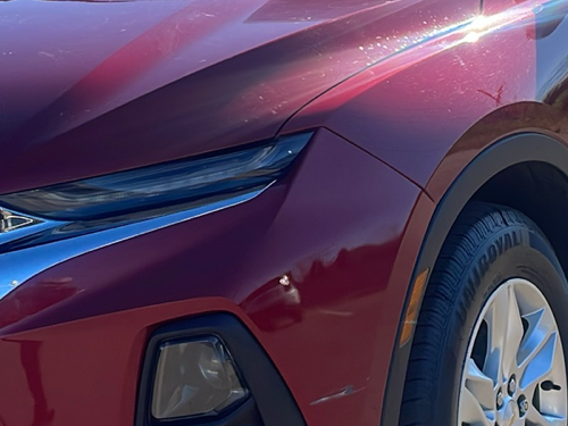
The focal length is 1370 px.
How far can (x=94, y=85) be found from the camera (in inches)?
91.5

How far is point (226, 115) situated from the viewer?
2254 millimetres

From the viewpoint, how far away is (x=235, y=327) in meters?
2.13

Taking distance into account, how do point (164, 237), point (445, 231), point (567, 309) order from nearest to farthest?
point (164, 237) < point (445, 231) < point (567, 309)

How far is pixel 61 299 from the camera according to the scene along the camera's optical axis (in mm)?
2078

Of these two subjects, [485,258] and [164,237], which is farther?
[485,258]

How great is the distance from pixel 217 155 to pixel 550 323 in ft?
3.40

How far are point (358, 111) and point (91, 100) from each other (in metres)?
0.46

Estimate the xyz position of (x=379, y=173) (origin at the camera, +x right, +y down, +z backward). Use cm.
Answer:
(16, -7, -235)

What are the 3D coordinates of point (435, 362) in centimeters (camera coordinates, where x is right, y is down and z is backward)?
(27, 26, -245)

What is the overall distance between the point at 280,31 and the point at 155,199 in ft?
1.78

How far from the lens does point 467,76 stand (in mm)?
2674

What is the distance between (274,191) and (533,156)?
2.62 feet

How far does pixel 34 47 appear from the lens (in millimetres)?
2573

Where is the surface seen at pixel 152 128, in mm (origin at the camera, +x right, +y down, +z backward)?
(-212, -136, -2211)

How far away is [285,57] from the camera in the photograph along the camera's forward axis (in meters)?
2.43

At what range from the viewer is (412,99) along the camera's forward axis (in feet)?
8.23

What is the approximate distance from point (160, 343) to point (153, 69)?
1.70 ft

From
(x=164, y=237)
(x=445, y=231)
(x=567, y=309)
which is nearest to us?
(x=164, y=237)

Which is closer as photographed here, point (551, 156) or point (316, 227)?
point (316, 227)

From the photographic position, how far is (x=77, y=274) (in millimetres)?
2087

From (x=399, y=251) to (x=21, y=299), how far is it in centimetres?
66

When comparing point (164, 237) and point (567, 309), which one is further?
point (567, 309)
